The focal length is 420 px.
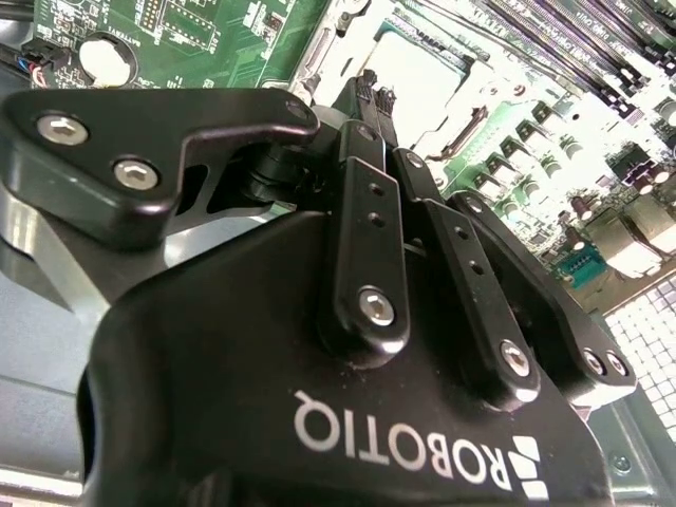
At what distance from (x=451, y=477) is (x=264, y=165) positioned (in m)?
0.09

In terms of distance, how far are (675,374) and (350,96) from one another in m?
0.19

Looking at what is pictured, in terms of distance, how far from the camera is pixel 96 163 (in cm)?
7.4

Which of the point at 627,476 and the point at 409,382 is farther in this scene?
the point at 627,476

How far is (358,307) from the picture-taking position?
72 mm

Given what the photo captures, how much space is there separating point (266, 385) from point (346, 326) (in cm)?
1.6

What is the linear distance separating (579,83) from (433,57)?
0.215 feet

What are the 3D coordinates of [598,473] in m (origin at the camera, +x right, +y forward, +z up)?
(0.048, 0.076, -0.041)

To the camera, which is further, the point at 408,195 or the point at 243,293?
the point at 408,195

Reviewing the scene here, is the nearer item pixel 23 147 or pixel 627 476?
pixel 23 147

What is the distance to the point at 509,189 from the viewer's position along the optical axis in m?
0.21

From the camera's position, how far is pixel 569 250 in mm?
243

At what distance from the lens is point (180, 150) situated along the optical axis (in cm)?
8.6

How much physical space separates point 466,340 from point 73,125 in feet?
0.28

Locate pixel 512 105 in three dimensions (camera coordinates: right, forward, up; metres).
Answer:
(0.078, 0.183, 0.065)

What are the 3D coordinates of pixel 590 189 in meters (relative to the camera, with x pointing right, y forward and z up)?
(0.131, 0.214, 0.032)

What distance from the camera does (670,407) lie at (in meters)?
0.18

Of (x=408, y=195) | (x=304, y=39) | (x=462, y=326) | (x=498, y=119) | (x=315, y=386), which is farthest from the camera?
(x=498, y=119)

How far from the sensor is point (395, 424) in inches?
2.57

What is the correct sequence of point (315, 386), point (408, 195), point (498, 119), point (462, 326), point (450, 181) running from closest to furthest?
point (315, 386) < point (462, 326) < point (408, 195) < point (498, 119) < point (450, 181)

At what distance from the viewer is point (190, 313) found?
0.06 meters

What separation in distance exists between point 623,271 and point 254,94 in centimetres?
20.3

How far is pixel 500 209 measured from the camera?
22.3 cm
